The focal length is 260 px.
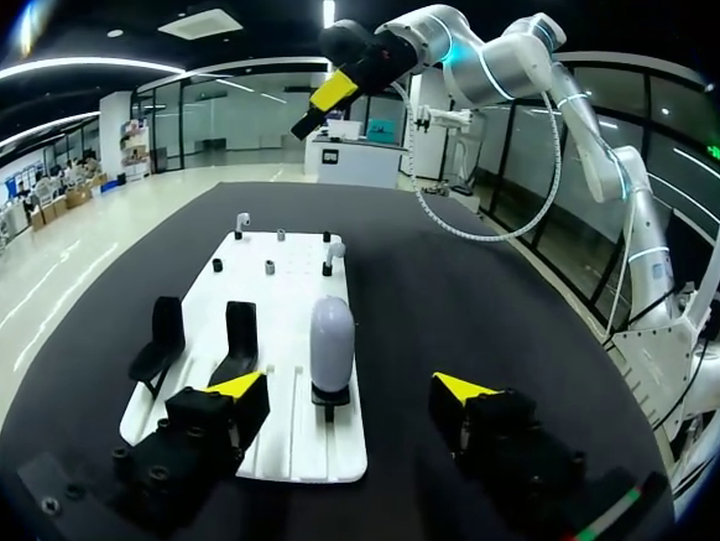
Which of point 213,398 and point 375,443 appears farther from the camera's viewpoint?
point 375,443

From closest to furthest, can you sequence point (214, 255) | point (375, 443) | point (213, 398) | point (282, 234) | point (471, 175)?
point (213, 398), point (375, 443), point (214, 255), point (282, 234), point (471, 175)

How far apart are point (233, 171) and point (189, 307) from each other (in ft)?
14.665

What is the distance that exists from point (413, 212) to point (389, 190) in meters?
0.182

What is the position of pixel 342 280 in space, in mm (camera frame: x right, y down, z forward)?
(-18, 10, 266)

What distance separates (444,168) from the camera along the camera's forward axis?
165.72 inches

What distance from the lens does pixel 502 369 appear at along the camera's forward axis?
18.6 cm

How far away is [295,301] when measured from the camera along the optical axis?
226mm

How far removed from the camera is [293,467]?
0.105 m

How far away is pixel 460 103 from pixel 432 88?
445.5cm

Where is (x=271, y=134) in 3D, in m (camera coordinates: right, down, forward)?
(-1.637, -2.558, 4.204)

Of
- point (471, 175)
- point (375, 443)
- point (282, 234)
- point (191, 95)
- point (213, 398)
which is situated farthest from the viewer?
point (191, 95)

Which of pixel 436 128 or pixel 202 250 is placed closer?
pixel 202 250

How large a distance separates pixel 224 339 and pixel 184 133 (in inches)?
231.92

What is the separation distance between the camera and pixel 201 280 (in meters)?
0.234

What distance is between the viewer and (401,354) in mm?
193

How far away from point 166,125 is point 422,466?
6390 mm

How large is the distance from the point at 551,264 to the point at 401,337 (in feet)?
8.877

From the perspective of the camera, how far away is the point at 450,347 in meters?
0.205

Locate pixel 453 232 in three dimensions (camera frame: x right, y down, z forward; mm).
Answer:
(161, -67, 427)

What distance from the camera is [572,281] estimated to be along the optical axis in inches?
73.03

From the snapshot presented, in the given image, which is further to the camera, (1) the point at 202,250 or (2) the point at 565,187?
(2) the point at 565,187

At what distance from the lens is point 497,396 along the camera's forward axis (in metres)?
0.078
